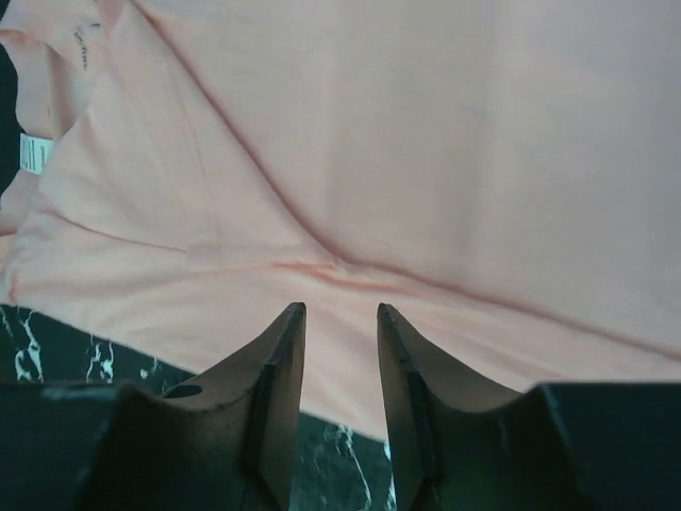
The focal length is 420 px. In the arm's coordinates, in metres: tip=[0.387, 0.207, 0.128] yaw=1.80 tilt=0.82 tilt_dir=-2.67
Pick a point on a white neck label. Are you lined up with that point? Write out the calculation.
White neck label: at (34, 153)
Going straight down, the gripper lands at: (385, 278)
Error right in the image ≈ -0.245 m
Error up in the image ≈ 0.084 m
Image right, in the arm's axes = (cos(yaw), sin(yaw)) = (cos(1.80), sin(1.80)) = (-0.227, 0.974)
Image up, in the arm's axes = (-sin(yaw), cos(yaw)) = (-0.974, -0.227)
Move = error right × image right + error up × image up = -0.245 × (-0.227, 0.974) + 0.084 × (-0.974, -0.227) = (-0.026, -0.258) m
New position = tip + move = (0.387, 0.207) + (-0.026, -0.258) = (0.361, -0.051) m
Distance to move = √((-0.026)² + (-0.258)²) = 0.259 m
Lined up (within 0.02 m)? 0.259 ≥ 0.02, so no
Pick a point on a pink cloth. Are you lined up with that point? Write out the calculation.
Pink cloth: at (462, 164)
Going straight down, the gripper lands at: (385, 278)
Error right in the image ≈ 0.044 m
Error up in the image ≈ 0.067 m
Image right, in the arm's axes = (cos(yaw), sin(yaw)) = (cos(1.80), sin(1.80)) = (-0.227, 0.974)
Image up, in the arm's axes = (-sin(yaw), cos(yaw)) = (-0.974, -0.227)
Move = error right × image right + error up × image up = 0.044 × (-0.227, 0.974) + 0.067 × (-0.974, -0.227) = (-0.075, 0.028) m
New position = tip + move = (0.387, 0.207) + (-0.075, 0.028) = (0.312, 0.235) m
Distance to move = √((-0.075)² + 0.028²) = 0.080 m
Lined up (within 0.02 m)? 0.080 ≥ 0.02, so no
